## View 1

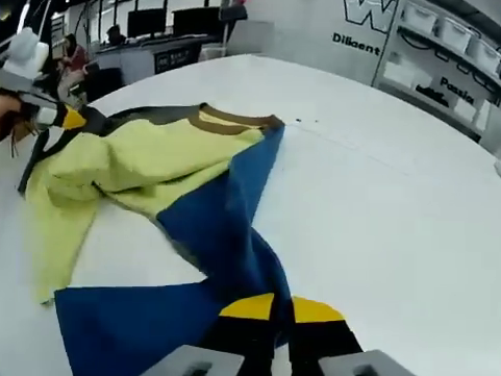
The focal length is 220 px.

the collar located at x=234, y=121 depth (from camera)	0.315 metres.
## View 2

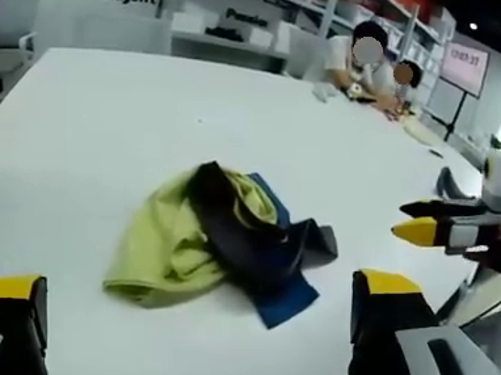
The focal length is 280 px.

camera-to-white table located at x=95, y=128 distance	0.468 metres.
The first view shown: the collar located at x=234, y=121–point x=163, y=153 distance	0.127 metres.
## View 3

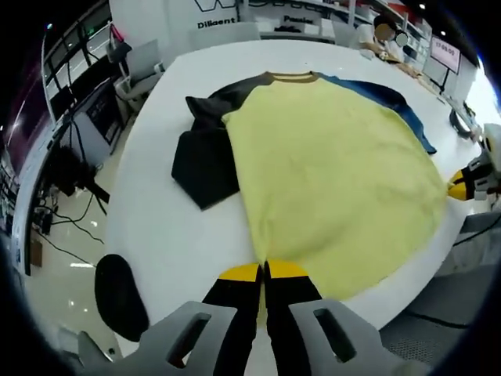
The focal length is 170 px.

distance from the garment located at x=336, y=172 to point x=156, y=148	0.256 metres.
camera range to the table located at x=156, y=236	0.154 metres.
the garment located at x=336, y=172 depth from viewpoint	0.164 metres.
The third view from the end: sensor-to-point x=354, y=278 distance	0.151 metres.
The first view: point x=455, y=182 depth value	0.273 metres.
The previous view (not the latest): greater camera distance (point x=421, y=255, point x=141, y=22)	Point x=141, y=22.
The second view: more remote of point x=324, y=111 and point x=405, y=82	Point x=405, y=82.
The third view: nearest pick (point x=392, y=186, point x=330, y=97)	Point x=392, y=186.
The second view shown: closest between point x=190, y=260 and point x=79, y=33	Point x=190, y=260.
